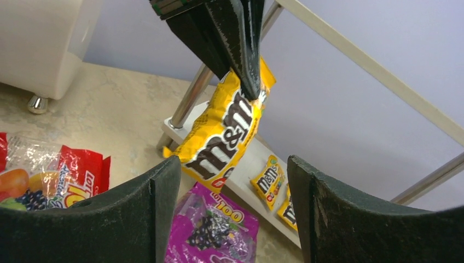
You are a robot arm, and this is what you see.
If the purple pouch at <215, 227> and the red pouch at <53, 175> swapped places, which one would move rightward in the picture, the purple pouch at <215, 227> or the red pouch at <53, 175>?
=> the red pouch
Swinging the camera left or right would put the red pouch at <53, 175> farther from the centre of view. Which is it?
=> right
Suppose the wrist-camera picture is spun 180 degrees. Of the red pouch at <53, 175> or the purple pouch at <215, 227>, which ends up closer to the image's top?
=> the purple pouch
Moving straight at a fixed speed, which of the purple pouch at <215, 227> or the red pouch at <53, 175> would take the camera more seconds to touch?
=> the purple pouch
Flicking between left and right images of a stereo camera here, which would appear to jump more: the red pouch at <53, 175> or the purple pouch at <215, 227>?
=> the red pouch
